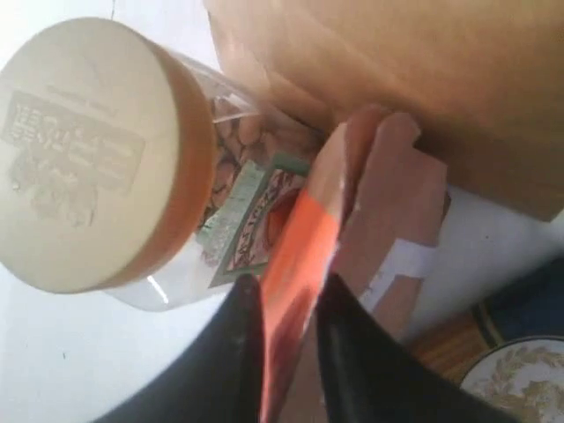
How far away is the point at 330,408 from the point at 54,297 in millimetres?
317

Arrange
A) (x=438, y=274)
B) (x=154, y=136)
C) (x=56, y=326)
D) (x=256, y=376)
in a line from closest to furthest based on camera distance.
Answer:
(x=256, y=376)
(x=154, y=136)
(x=438, y=274)
(x=56, y=326)

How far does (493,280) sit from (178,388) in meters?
0.20

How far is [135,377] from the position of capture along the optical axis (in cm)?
30.9

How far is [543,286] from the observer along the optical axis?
0.21 m

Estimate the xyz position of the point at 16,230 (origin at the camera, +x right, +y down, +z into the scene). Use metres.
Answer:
(-0.084, 0.013, 0.139)

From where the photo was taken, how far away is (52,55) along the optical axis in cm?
14.0

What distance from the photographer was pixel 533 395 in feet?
0.65

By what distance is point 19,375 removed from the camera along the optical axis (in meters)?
0.35

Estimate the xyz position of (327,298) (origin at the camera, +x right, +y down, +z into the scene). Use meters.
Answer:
(0.011, 0.025, 0.100)

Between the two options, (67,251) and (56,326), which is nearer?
(67,251)

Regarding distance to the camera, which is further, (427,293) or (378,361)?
(427,293)

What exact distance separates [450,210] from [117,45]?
187 mm

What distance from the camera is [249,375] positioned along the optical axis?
86mm

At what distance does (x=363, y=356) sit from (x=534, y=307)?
166mm

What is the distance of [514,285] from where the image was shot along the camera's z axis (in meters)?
0.22

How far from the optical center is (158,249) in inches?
4.90
